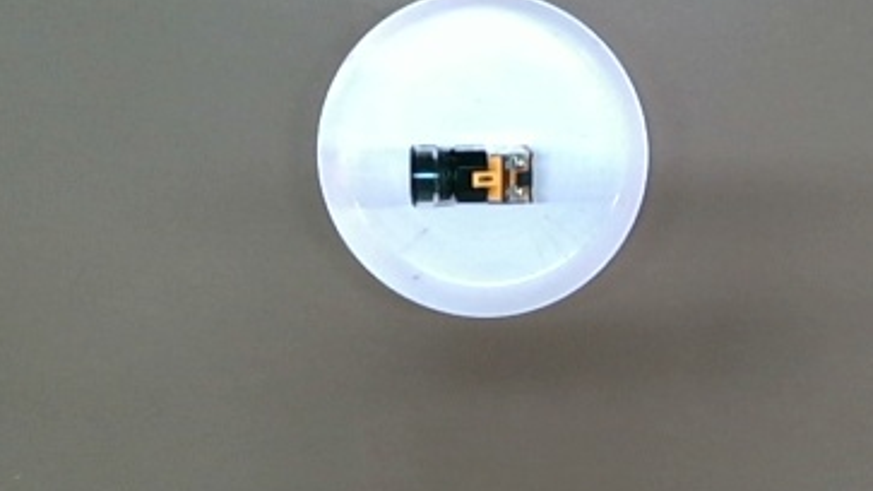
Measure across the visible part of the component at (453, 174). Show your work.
Real size ≈ 6.6 cm
Edge pixels: (410, 174), (530, 174)
Size in the image = 530 - 410 = 120 px
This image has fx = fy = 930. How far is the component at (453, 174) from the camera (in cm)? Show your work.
Depth = focal length × real size / size in the image = 930 × 6.6 / 120 = 51.1 cm
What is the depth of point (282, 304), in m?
0.557
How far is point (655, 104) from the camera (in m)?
0.539
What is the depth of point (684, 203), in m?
0.551
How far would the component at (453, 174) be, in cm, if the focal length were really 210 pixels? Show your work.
Depth = focal length × real size / size in the image = 210 × 6.6 / 120 = 11.6 cm
